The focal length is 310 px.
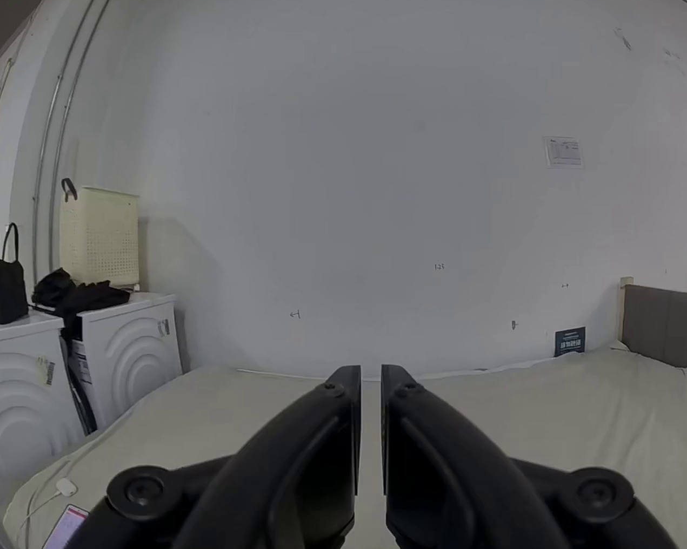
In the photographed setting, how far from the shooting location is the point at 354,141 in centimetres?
129.1

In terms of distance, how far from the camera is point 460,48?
117.0 centimetres

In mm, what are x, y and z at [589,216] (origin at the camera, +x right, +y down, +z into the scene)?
(1176, -247, 1136)

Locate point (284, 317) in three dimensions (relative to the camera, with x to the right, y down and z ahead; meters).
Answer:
(-0.271, 0.201, 1.396)

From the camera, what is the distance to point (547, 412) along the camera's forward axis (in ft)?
2.488

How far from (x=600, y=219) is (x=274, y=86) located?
1778 mm

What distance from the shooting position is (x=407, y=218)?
4.194ft

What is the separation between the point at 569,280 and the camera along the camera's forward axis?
117.4cm

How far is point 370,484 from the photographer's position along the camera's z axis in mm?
607

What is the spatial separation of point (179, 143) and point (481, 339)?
184.2 centimetres

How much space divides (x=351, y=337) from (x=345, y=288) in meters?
0.218

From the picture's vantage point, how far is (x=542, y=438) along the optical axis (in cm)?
64.5

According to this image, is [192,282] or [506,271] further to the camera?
[192,282]

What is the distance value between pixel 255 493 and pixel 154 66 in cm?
233.6

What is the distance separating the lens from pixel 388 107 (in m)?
1.254

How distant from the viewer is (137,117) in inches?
59.04

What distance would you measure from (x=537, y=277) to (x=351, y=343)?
0.893m

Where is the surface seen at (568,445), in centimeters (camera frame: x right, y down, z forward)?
(56.2, 47.1, 57.9)

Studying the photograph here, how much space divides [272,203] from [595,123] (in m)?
1.718

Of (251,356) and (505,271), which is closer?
(505,271)
